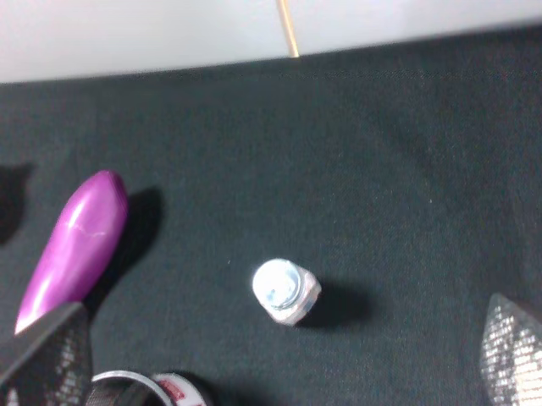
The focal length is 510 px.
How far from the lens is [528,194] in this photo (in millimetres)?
410

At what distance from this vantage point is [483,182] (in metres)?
0.419

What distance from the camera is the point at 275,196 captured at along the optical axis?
0.446m

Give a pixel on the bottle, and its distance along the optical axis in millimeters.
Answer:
(285, 290), 341 millimeters

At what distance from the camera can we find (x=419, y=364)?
38.9 centimetres

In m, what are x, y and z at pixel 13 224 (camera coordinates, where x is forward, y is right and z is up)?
(0.484, -0.241, -0.019)

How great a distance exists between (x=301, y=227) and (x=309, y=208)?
0.059ft

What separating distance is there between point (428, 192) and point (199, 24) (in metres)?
0.251

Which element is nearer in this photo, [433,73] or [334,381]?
[334,381]

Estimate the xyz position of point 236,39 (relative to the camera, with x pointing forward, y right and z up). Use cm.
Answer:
(48.7, -3.4, 15.5)

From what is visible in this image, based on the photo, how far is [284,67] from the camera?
48.2 cm

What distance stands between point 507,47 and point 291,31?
18.9 centimetres

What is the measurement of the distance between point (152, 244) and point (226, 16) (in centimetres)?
21.2

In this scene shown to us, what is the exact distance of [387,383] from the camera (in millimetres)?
389

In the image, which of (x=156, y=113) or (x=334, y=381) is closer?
(x=334, y=381)

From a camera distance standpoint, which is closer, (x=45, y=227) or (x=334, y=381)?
(x=334, y=381)

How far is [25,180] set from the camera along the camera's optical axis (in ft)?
1.627

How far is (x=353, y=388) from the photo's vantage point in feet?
1.286
